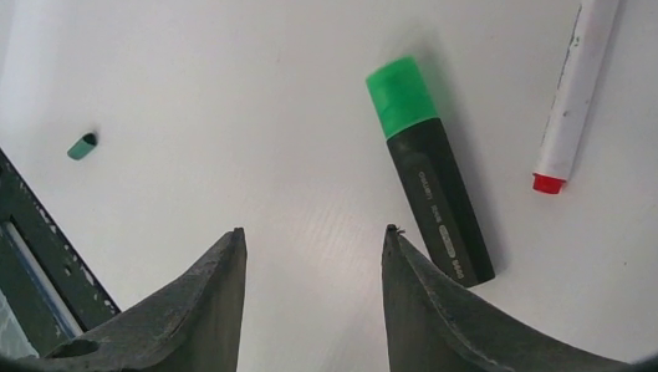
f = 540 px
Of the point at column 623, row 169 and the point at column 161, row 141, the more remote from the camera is the point at column 161, row 141.
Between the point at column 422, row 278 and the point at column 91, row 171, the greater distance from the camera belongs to the point at column 91, row 171.
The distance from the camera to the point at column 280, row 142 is 31 cm.
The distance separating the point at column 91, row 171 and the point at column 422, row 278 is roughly 40 cm.
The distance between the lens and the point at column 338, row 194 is 28 cm.
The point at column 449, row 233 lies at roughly 23 cm from the camera.
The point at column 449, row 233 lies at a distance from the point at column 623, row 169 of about 7 cm.
